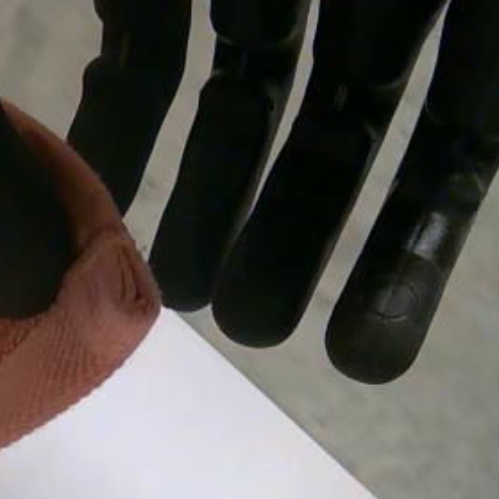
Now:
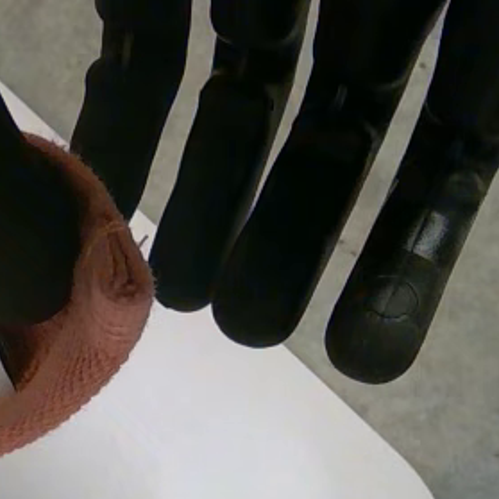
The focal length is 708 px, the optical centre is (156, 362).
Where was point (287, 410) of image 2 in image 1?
[277, 474]
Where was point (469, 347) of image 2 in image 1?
[455, 404]
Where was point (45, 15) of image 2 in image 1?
[35, 81]
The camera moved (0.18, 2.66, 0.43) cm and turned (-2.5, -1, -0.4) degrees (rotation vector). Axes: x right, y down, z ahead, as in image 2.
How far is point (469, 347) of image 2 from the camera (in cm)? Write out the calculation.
In image 1: (455, 404)
Lens distortion: small
Corrected for the turn = (455, 404) rotated by (2.5, 1, 0.4) degrees = (469, 375)
Disparity in y = 375 − 347 = 28 px
Pixels from centre = 375 − 362 = 13 px
Depth = (focal length × move down − pixels from centre × move ahead) ÷ disparity = (708 × 2.66 − 13 × 0.43) ÷ 28 = (1883.28 − 5.59) ÷ 28 = 1877.69 ÷ 28 = 67.1 cm
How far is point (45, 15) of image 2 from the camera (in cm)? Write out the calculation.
In image 1: (35, 81)
Lens distortion: small
Corrected for the turn = (35, 81) rotated by (2.5, 1, 0.4) degrees = (48, 45)
Disparity in y = 45 − 15 = 30 px
Pixels from centre = 45 − 362 = -317 px
Depth = (focal length × move down − pixels from centre × move ahead) ÷ disparity = (708 × 2.66 − (-317) × 0.43) ÷ 30 = (1883.28 − (-136.31)) ÷ 30 = 2019.59 ÷ 30 = 67.3 cm
